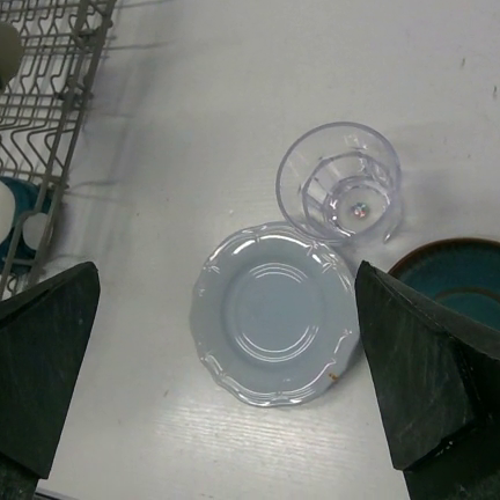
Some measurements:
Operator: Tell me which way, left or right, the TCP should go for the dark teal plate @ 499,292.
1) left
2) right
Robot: 2)
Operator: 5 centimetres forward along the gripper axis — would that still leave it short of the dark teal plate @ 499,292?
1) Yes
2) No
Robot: 1)
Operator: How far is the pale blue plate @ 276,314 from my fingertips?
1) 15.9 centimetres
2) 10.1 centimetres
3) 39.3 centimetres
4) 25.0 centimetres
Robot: 4)
